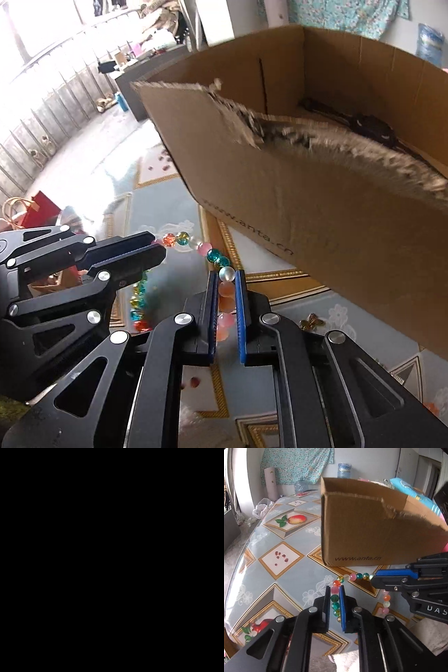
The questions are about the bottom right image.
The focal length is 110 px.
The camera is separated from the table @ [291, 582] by 0.150 m.
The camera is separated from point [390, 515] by 0.106 m.
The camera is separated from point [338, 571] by 0.173 m.
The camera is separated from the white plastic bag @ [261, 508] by 1.142 m.
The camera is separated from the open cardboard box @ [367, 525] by 0.117 m.
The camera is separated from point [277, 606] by 0.122 m.
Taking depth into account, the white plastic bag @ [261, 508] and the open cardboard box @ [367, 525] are 1.690 m apart.
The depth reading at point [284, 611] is 0.119 m.
